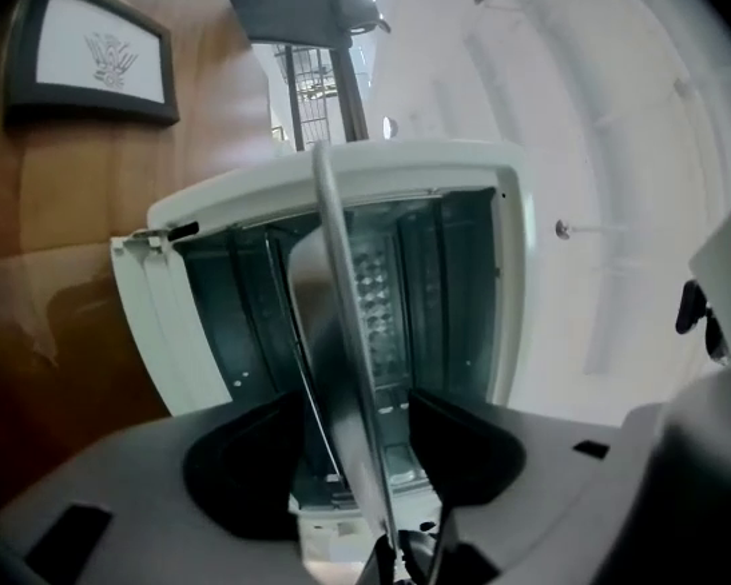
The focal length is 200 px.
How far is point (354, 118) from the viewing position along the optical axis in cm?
54.7

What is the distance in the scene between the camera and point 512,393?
13.4 cm

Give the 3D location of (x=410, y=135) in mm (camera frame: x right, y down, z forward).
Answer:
(1232, -4136, 4502)

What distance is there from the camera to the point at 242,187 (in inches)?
3.74

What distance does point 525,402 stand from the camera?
1.686 m

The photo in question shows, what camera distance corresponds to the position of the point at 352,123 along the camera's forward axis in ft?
1.815

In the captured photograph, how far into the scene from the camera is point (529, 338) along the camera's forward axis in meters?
0.119

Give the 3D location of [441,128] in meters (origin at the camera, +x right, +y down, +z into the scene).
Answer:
(1.724, -3.634, 3.644)

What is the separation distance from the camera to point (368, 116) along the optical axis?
5458mm

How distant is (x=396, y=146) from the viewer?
9.3cm

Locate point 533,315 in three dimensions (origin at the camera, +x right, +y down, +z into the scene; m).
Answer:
(0.115, 0.016, 0.116)

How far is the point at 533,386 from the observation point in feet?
6.194
